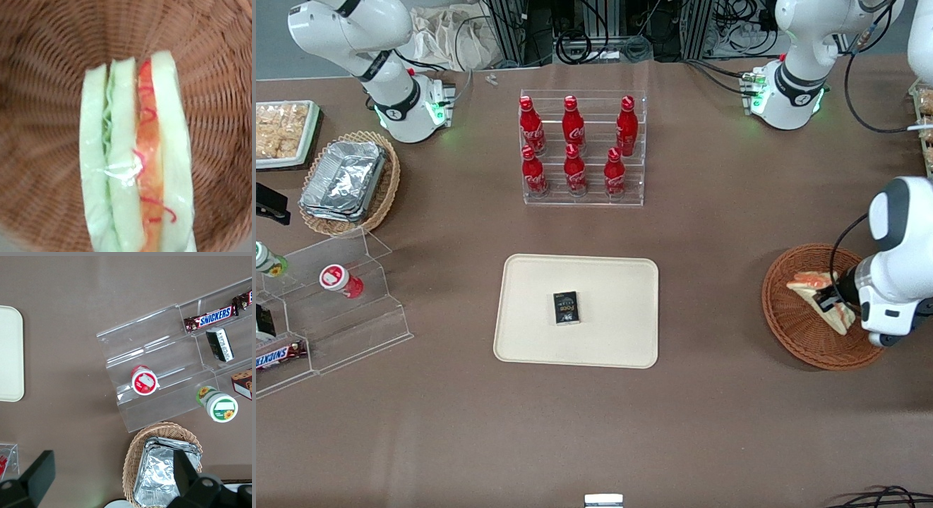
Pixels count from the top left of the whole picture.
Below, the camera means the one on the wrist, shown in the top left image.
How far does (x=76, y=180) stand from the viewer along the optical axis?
330 millimetres

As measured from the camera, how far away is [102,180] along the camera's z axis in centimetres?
15.7

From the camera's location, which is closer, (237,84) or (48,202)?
(237,84)

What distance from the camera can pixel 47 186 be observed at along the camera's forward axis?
335mm

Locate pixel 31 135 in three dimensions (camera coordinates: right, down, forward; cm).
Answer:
(-8.5, 0.9, 32.4)

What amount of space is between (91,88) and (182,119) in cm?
5.1

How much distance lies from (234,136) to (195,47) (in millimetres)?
85

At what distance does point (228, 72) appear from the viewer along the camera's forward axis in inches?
10.42

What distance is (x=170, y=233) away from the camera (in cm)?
14.1

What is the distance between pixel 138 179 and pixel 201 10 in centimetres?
16.1

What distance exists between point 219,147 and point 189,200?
15.2 cm

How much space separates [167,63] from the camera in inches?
6.68

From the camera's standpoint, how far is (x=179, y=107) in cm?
16.1

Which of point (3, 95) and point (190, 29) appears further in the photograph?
point (3, 95)

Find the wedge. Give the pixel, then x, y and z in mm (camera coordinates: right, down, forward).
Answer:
(137, 173), at (6, 22, 152)

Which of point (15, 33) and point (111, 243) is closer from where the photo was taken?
point (111, 243)

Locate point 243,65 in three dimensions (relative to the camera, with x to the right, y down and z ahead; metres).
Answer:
(0.096, -0.049, 0.255)

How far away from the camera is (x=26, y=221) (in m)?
0.32
